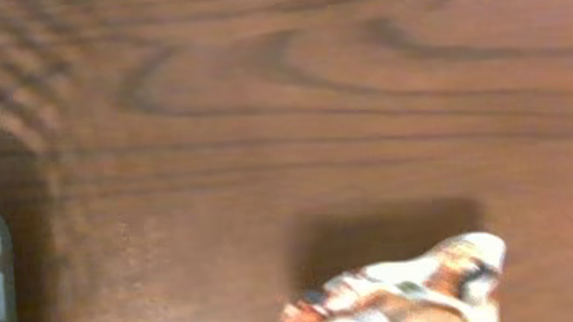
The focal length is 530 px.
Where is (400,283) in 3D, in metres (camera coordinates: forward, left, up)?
(0.299, -0.062, -0.068)

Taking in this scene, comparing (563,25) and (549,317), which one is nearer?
(549,317)

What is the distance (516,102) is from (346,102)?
0.107 metres

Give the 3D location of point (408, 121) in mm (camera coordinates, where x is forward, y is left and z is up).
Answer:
(354, -76, 24)

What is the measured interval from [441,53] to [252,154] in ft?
0.455

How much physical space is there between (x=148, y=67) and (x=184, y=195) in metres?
0.089

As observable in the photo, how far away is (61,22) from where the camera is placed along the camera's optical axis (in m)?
0.349

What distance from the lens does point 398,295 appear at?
297 millimetres

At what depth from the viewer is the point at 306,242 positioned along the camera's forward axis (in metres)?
0.336

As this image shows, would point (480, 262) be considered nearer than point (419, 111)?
Yes

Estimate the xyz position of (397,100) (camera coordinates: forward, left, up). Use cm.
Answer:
(35.6, -6.9, 3.8)

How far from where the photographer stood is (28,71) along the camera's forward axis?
342 mm

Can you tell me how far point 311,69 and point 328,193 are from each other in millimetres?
82

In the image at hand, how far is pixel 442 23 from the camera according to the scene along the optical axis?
36.6 centimetres

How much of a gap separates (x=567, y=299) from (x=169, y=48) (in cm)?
29.5

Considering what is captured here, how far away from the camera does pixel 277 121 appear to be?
1.141ft

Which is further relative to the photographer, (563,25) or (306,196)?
(563,25)

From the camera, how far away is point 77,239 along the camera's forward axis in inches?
12.82

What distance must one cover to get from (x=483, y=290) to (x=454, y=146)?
0.090 meters

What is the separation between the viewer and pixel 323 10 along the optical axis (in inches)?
14.27

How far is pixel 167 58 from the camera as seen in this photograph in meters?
0.350
